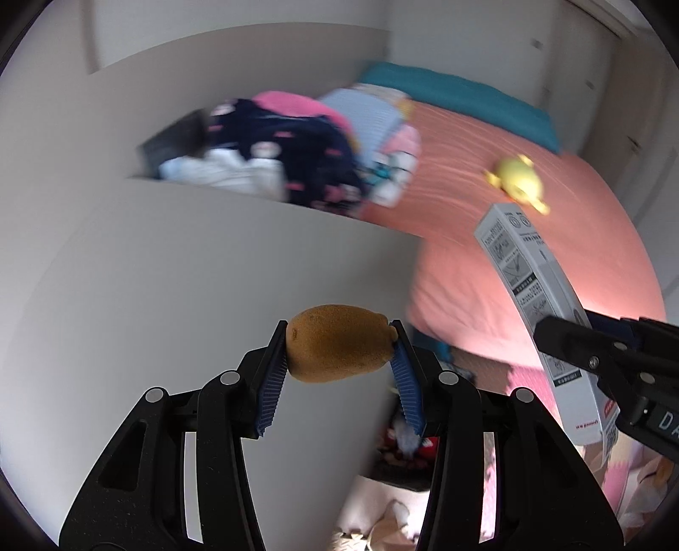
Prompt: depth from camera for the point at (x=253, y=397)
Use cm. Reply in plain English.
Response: Close to 7.2 centimeters.

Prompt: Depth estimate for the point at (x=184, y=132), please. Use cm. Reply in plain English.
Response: The camera is 41.5 centimeters from the point at (x=184, y=132).

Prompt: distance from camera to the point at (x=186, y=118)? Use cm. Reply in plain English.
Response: Roughly 40.6 centimeters.

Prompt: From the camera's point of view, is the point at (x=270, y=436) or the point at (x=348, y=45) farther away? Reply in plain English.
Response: The point at (x=348, y=45) is the farther one.

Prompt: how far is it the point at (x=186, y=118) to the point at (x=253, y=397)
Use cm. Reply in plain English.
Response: Roughly 57.0 centimeters in a straight line.

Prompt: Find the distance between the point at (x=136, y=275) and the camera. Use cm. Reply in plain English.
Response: It's roughly 21.7 centimeters from the lens.

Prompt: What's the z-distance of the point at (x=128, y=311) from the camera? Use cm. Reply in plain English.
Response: Roughly 19.1 centimeters from the viewpoint.

